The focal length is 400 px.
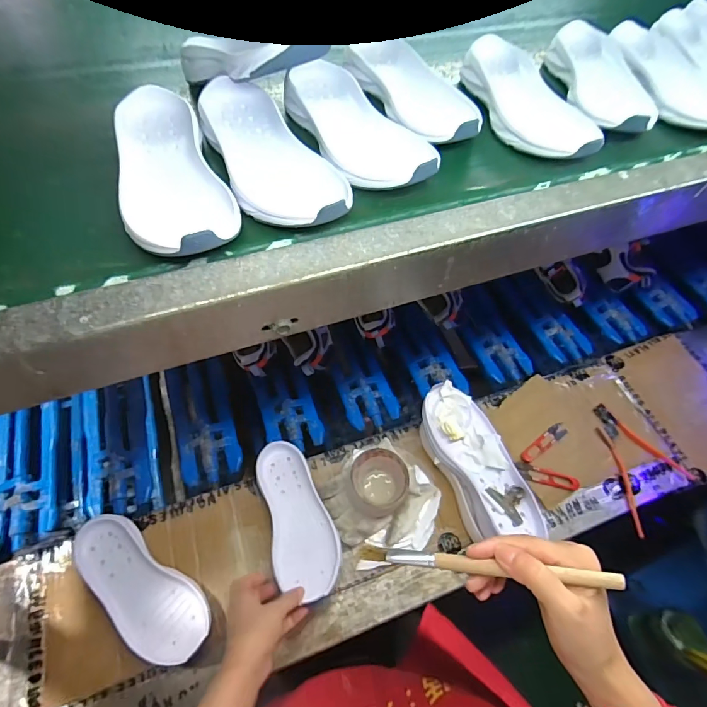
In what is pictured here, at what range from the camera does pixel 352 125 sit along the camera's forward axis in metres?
0.403

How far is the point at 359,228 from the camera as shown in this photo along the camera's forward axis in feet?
1.169

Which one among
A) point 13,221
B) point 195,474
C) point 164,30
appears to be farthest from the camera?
point 195,474

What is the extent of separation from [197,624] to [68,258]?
43.8 cm

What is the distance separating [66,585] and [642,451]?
86.4 cm

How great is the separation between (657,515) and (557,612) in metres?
0.967

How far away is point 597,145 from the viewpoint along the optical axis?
404mm

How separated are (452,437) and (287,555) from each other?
0.903 ft

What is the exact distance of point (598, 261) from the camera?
0.894m

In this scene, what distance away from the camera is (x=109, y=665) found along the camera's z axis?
489 millimetres

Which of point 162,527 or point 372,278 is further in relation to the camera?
point 162,527

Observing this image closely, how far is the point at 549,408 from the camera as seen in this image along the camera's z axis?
68.4cm

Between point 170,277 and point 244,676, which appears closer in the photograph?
point 170,277

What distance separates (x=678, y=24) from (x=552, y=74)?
8.85 inches

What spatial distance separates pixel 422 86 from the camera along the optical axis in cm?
46.0

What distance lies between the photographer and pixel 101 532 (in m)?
0.541

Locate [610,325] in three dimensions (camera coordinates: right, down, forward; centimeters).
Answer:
(53.5, -5.8, 84.0)

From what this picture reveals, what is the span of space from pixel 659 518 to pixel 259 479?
0.991 m

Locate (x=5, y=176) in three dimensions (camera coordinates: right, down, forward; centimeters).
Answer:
(-31.1, -15.8, 36.1)

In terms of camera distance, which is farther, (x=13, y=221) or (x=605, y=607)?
(x=13, y=221)

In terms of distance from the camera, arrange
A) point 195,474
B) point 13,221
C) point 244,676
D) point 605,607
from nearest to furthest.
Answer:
1. point 605,607
2. point 13,221
3. point 244,676
4. point 195,474

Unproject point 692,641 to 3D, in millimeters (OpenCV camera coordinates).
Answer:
(700, 595, 836)

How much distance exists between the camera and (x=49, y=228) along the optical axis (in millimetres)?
334
